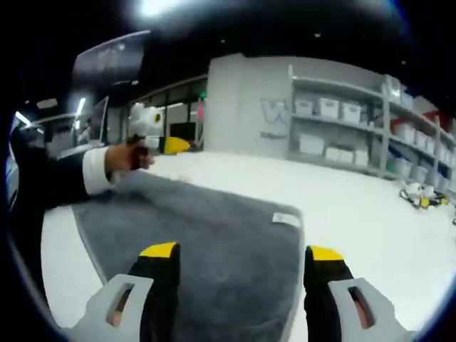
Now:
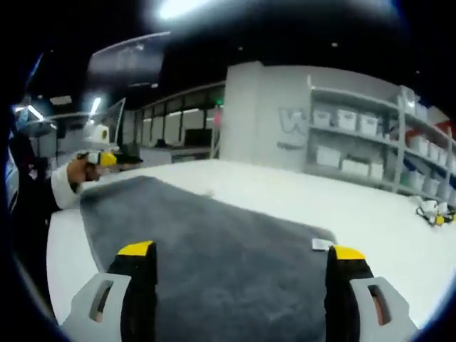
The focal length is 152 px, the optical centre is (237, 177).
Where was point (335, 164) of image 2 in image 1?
[319, 152]
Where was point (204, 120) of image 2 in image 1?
[188, 113]
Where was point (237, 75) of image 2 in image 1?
[220, 67]
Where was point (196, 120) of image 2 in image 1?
[180, 115]
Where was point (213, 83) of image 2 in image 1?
[195, 76]
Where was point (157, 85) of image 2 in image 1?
[137, 82]
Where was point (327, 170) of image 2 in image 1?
[311, 158]
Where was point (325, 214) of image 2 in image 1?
[296, 194]
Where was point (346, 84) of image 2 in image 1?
[329, 74]
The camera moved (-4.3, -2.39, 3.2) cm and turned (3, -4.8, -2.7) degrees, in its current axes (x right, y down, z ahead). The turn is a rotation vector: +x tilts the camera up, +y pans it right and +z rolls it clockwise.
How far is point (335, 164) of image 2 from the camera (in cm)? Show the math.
In image 1: (319, 152)
Lens distortion: too large to triangulate
Estimated depth ≈ 187.9 cm
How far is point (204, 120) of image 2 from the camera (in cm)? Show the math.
In image 1: (188, 113)
Lens distortion: too large to triangulate
Estimated depth ≈ 373.5 cm
